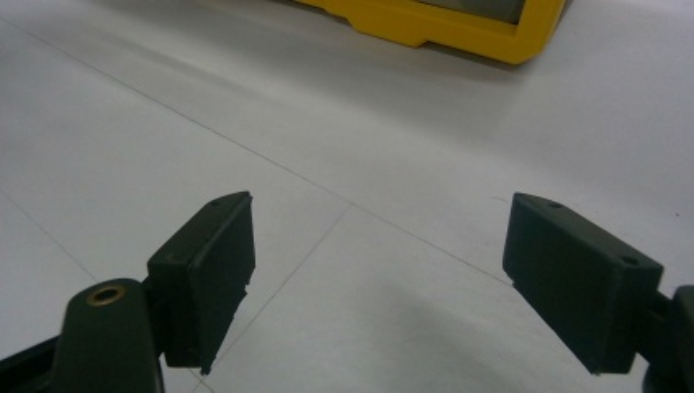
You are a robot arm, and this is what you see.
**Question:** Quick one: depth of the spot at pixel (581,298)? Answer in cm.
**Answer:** 7.2

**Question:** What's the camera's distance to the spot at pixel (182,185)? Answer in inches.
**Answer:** 7.1

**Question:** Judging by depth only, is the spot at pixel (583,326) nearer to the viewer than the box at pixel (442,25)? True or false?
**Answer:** true

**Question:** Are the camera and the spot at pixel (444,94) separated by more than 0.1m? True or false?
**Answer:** true

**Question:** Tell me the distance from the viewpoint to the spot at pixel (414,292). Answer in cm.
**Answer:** 14.2

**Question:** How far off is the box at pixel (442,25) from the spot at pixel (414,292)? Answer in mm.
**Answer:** 170

